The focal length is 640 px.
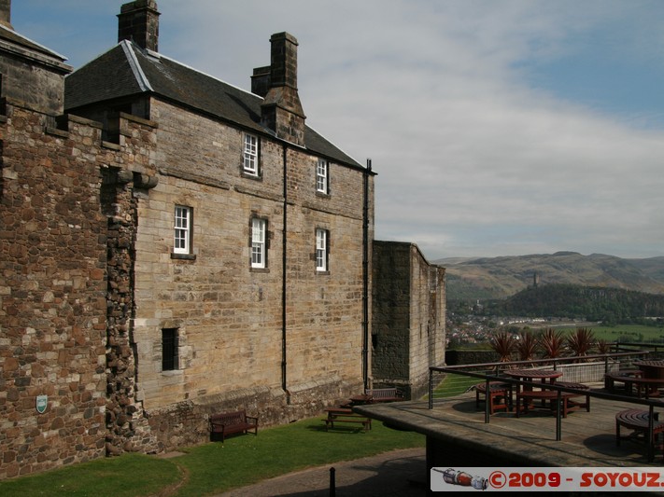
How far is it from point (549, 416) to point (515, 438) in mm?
2173

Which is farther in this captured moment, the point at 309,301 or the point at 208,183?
the point at 309,301

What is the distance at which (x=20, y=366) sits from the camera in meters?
14.2

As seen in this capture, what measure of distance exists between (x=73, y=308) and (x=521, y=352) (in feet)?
61.9

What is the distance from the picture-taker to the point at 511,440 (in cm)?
916

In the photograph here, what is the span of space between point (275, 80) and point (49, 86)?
822 cm

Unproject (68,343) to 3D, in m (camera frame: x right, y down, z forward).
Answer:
(-6.23, 2.25, 15.34)

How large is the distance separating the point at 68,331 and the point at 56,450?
8.97 feet

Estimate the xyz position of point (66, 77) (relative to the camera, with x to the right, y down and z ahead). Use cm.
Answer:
(-889, -573, 2175)

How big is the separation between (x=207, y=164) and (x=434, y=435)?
1249cm

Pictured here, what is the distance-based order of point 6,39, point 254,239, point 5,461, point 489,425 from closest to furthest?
point 489,425
point 5,461
point 6,39
point 254,239

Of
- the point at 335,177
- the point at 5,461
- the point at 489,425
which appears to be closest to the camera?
the point at 489,425

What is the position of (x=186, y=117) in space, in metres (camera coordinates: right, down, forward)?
(-4.32, -3.91, 19.18)

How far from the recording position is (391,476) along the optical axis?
1590cm

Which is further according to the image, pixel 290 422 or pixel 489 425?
pixel 290 422

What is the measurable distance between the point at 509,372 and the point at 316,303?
43.5 ft

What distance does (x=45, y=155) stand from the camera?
48.9 ft

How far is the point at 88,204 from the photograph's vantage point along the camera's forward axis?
1600 cm

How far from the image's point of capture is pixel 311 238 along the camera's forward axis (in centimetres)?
2503

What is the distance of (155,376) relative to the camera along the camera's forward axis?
1766 centimetres

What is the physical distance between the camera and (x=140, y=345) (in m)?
17.2

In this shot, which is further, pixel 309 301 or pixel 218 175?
pixel 309 301

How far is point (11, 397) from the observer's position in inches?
552
